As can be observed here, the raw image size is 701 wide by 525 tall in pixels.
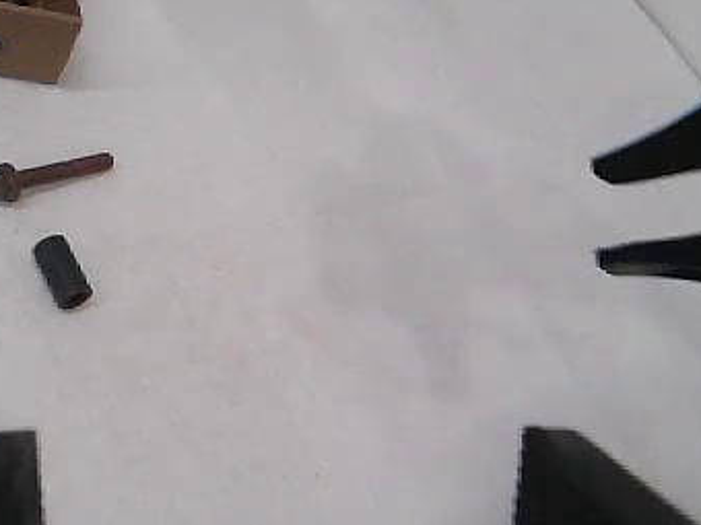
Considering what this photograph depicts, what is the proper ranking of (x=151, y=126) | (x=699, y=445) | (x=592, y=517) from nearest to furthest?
1. (x=592, y=517)
2. (x=151, y=126)
3. (x=699, y=445)

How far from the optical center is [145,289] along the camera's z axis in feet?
1.712

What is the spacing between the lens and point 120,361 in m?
0.491

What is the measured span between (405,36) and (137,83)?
24.1 cm

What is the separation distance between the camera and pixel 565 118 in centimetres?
79.7

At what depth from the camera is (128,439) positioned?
47.1cm

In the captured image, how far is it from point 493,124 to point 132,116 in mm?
285

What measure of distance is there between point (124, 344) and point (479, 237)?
0.876 feet

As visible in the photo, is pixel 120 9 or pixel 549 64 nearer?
pixel 120 9

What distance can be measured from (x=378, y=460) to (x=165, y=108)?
0.240 m

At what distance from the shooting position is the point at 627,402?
25.62 inches

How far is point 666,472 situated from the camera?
0.632 metres

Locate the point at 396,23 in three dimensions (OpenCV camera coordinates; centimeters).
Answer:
(3.4, -17.9, 76.4)

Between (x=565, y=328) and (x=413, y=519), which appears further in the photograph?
(x=565, y=328)

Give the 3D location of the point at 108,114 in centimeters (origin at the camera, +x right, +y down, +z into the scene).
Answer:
(-13.9, -8.5, 57.4)

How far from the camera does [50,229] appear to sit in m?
0.513

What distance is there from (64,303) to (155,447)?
82 millimetres

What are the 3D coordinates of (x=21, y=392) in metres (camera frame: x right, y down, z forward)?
(-0.150, 0.059, 0.457)

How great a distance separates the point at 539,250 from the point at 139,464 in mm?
334

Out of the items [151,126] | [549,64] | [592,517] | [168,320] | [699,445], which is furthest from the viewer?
[549,64]

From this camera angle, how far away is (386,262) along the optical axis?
2.027 ft

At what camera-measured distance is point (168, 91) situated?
608 millimetres

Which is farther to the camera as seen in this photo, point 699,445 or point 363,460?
point 699,445
